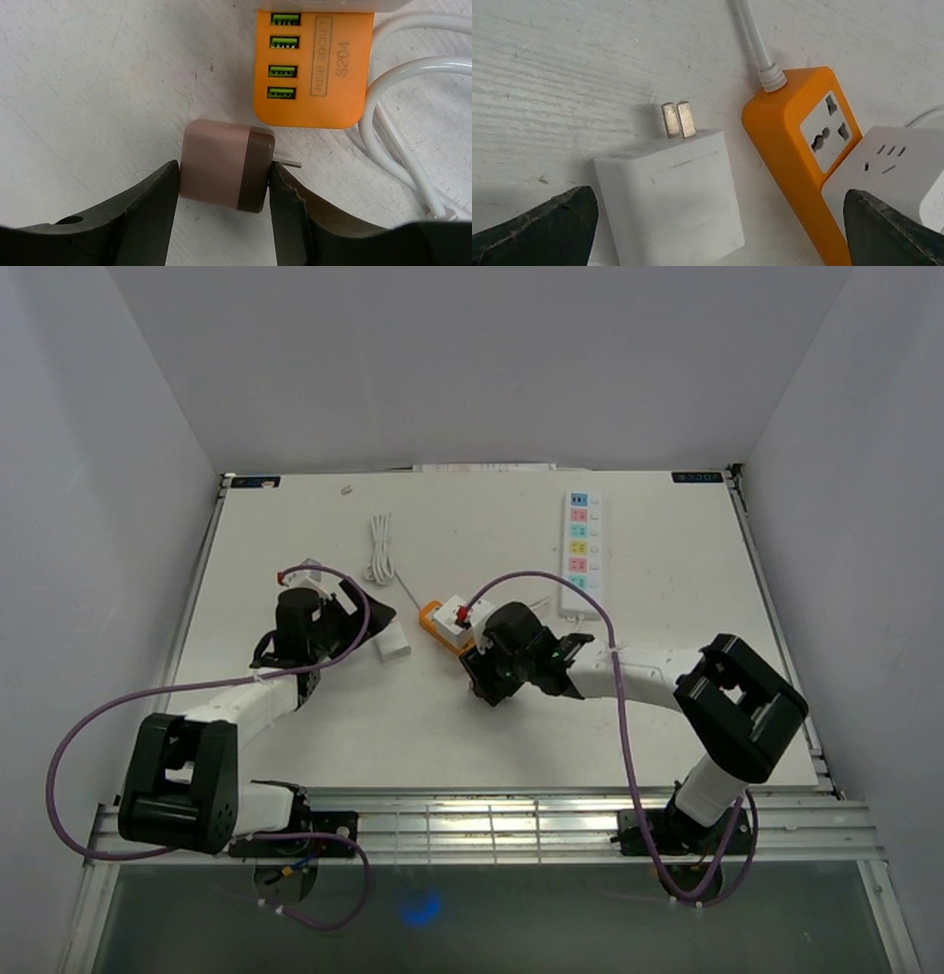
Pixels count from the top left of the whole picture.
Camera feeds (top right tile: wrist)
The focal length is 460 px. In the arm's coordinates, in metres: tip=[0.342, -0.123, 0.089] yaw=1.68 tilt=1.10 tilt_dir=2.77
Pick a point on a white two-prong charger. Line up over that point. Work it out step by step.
White two-prong charger: pixel (672, 202)
Spot straight below the gripper: (652, 192)
Offset right in the image: about 0.010 m
Offset up in the image: about -0.004 m
Image right, in the arm's axes = (cos(yaw), sin(yaw)) = (cos(1.68), sin(1.68)) = (-0.109, 0.994)
Image up, in the arm's axes = (-sin(yaw), cos(yaw)) = (-0.994, -0.109)
Move = offset right * image right + offset up * image up = 0.010 * (-0.109, 0.994) + (-0.004) * (-0.994, -0.109) = (0.003, 0.010) m
Goal = tip + move = (0.342, -0.123) + (0.003, 0.010) = (0.345, -0.113) m
Length of the move = sqrt(0.003^2 + 0.010^2) = 0.010 m
Lined up already (within 0.02 m)? 0.010 < 0.02, so yes
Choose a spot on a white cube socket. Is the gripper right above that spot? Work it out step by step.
White cube socket: pixel (917, 179)
Spot straight below the gripper: (652, 192)
Offset right in the image: about 0.109 m
Offset up in the image: about 0.004 m
Image right, in the arm's axes = (cos(yaw), sin(yaw)) = (cos(1.68), sin(1.68)) = (-0.109, 0.994)
Image up, in the arm's axes = (-sin(yaw), cos(yaw)) = (-0.994, -0.109)
Move = offset right * image right + offset up * image up = 0.109 * (-0.109, 0.994) + 0.004 * (-0.994, -0.109) = (-0.016, 0.108) m
Goal = tip + move = (0.342, -0.123) + (-0.016, 0.108) = (0.326, -0.015) m
Length of the move = sqrt((-0.016)^2 + 0.108^2) = 0.109 m
Lined up (within 0.02 m)? 0.109 >= 0.02, so no
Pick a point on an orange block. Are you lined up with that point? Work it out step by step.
Orange block: pixel (811, 161)
Spot straight below the gripper: (652, 192)
Offset right in the image: about 0.094 m
Offset up in the image: about 0.012 m
Image right, in the arm's axes = (cos(yaw), sin(yaw)) = (cos(1.68), sin(1.68)) = (-0.109, 0.994)
Image up, in the arm's axes = (-sin(yaw), cos(yaw)) = (-0.994, -0.109)
Move = offset right * image right + offset up * image up = 0.094 * (-0.109, 0.994) + 0.012 * (-0.994, -0.109) = (-0.022, 0.092) m
Goal = tip + move = (0.342, -0.123) + (-0.022, 0.092) = (0.320, -0.031) m
Length of the move = sqrt((-0.022)^2 + 0.092^2) = 0.095 m
Lined up (within 0.02 m)? 0.095 >= 0.02, so no
